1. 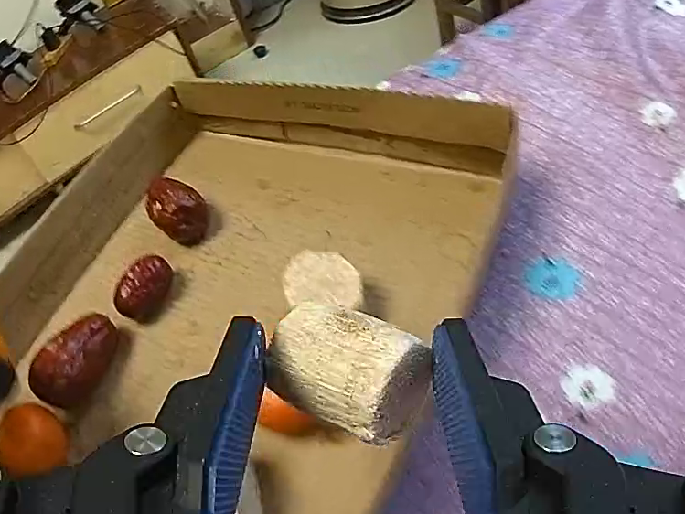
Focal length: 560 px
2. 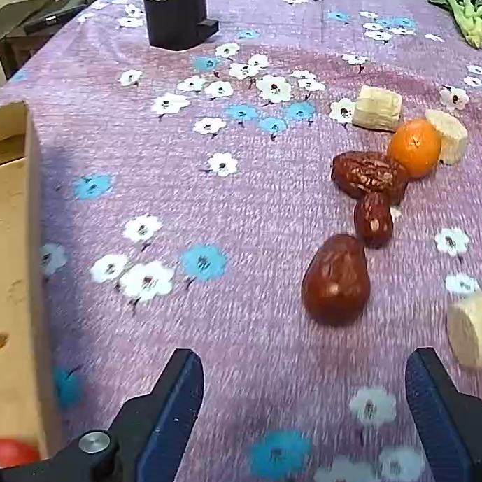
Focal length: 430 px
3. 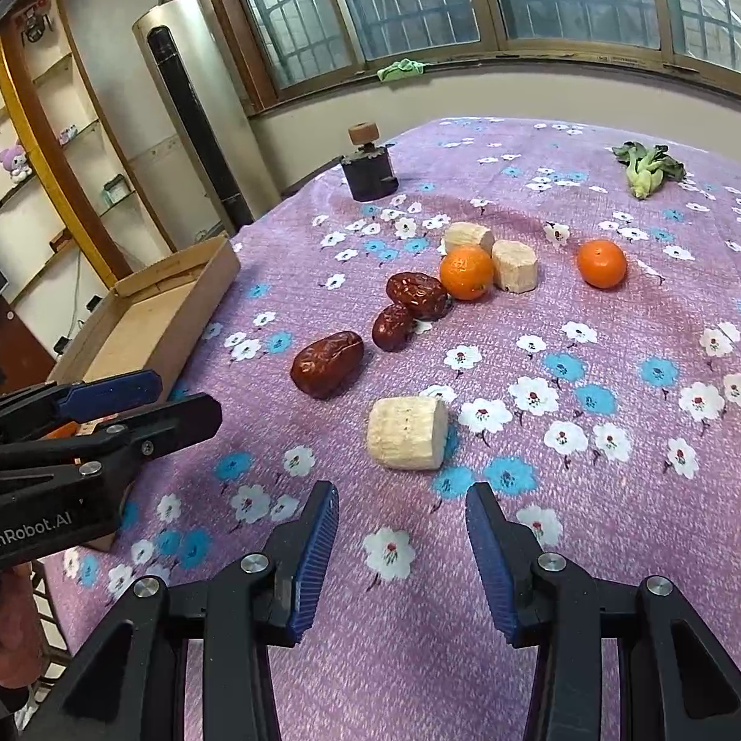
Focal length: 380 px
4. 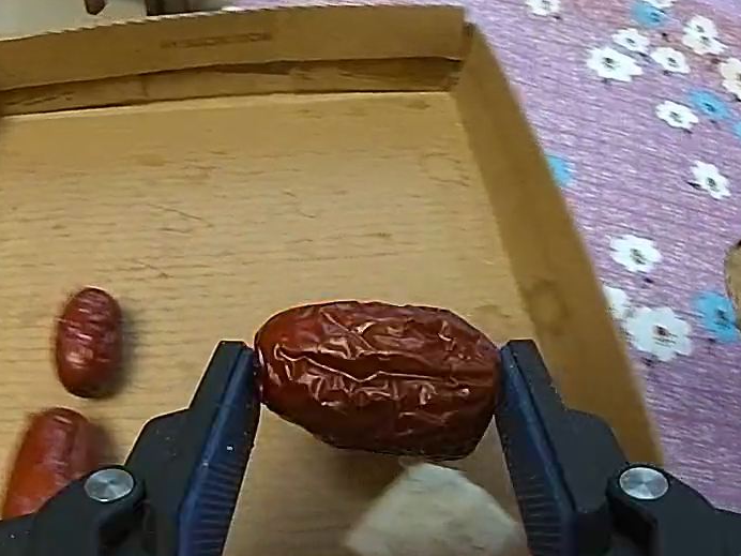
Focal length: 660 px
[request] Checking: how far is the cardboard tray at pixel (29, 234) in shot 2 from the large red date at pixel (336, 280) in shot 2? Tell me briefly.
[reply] 0.137 m or so.
